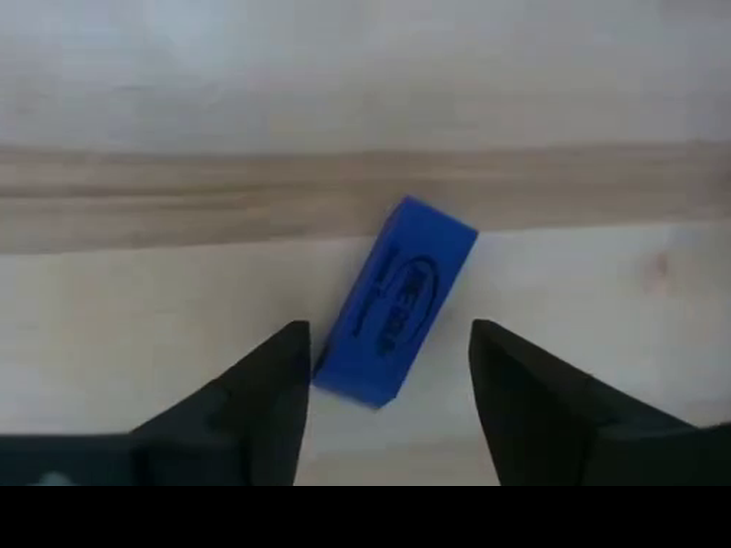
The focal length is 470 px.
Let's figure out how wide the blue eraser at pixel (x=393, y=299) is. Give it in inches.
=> 0.8
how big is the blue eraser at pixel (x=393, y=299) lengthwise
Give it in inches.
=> 1.8
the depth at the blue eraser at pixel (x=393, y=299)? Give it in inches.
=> 4.1
